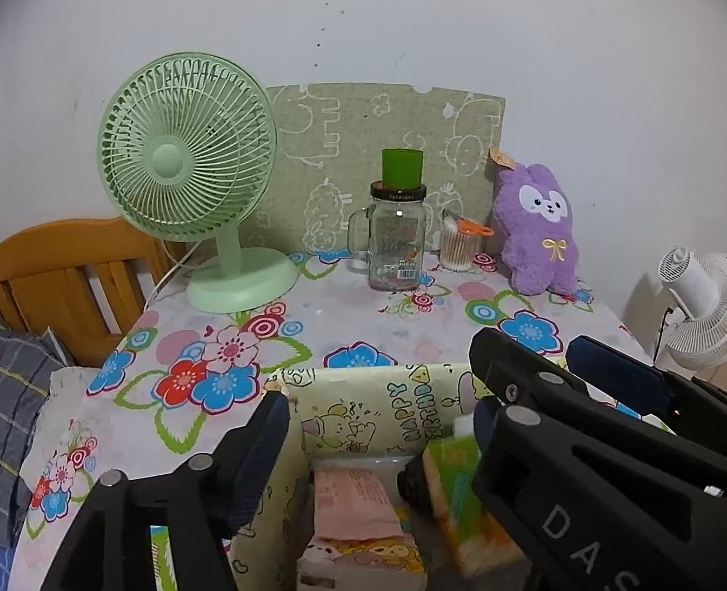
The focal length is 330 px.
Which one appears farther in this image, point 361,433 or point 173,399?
point 173,399

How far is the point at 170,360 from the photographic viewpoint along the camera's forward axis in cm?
33.3

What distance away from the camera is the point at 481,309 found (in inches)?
16.49

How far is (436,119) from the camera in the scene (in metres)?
0.466

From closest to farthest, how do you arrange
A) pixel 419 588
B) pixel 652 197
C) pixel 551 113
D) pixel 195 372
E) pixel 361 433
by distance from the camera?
pixel 419 588
pixel 361 433
pixel 195 372
pixel 551 113
pixel 652 197

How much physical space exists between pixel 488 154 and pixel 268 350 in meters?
0.451

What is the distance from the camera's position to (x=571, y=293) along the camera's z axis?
445 mm

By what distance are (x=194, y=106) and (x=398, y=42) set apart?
329mm

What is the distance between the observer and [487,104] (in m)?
0.448

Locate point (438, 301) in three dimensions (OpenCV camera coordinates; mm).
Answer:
(100, 8, 437)

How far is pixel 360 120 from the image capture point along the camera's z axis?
467 millimetres

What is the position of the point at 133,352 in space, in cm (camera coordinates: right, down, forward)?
(-29.0, 6.7, 34.0)

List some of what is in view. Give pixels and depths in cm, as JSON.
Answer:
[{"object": "green desk fan", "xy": [197, 181], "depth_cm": 29.2}, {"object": "fabric storage box", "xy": [375, 409], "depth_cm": 19.5}, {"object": "small cotton swab jar", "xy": [459, 243], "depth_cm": 48.7}, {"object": "pink tissue pack", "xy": [353, 505], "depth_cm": 14.3}, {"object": "green tissue pack", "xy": [461, 495], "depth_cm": 13.2}]

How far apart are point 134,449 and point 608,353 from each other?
1.164 feet

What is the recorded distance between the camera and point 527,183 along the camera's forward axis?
45.6 centimetres

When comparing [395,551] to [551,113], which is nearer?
[395,551]

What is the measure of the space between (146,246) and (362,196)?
40.1 cm

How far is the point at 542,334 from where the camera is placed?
0.368 m
